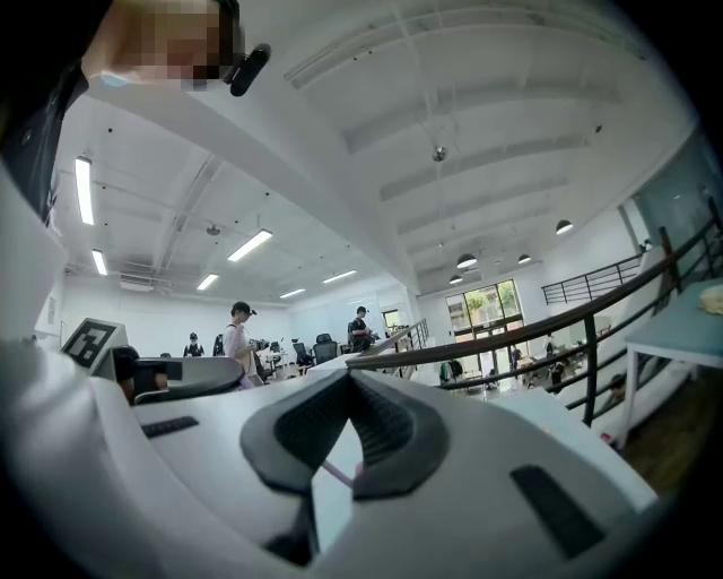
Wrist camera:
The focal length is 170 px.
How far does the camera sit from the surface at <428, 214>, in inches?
151.0 inches.
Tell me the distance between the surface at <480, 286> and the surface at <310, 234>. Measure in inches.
246.1 inches.
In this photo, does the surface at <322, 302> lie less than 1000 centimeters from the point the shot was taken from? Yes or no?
Yes.
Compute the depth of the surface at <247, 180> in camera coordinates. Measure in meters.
2.138 meters.
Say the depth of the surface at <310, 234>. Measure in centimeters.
402.1 centimeters.
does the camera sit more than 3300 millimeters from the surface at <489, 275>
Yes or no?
Yes.
